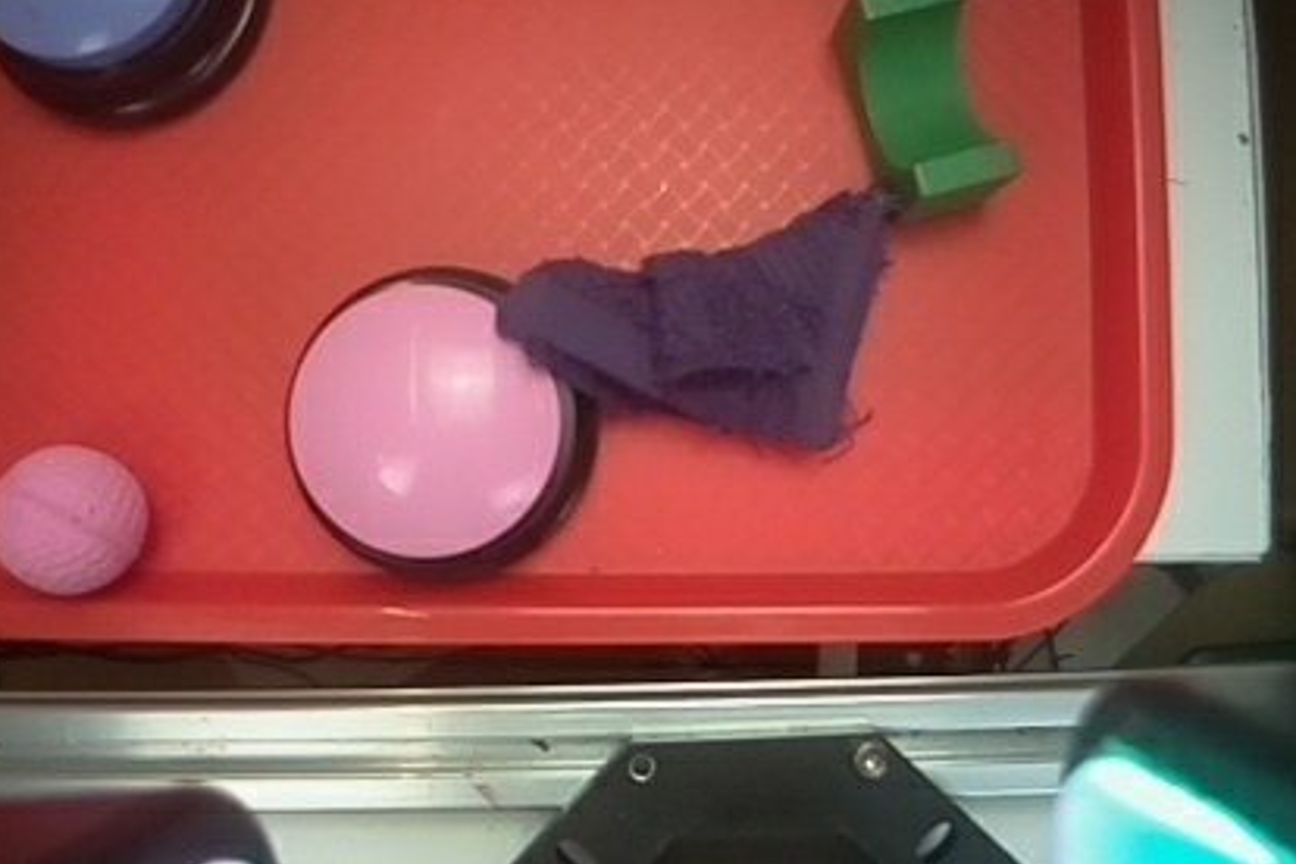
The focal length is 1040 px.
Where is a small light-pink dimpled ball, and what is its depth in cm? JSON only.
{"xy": [70, 524], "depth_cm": 26.1}
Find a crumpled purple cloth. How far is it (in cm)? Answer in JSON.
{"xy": [718, 320], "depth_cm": 26.7}
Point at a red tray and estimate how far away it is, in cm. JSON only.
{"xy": [518, 54], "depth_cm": 28.8}
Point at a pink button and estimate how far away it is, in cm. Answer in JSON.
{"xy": [430, 421], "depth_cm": 25.4}
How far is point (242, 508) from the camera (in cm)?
28.4
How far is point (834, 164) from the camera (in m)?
0.288
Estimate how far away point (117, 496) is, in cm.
26.8
